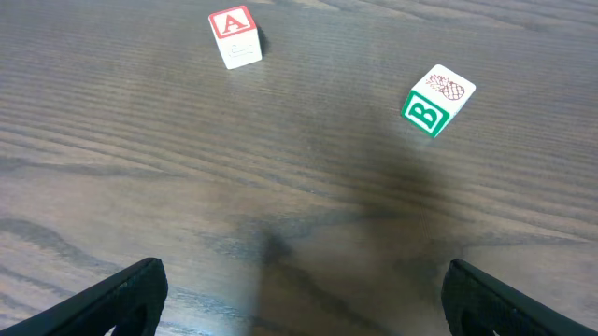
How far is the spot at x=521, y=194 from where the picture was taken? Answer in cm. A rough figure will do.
19 cm
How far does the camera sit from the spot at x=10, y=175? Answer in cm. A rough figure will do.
21 cm
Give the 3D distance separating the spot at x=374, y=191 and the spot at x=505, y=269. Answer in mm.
86 mm
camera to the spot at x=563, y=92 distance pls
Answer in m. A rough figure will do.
0.23 m
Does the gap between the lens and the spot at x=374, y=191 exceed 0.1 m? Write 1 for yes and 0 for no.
1
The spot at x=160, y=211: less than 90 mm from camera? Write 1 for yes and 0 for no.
0
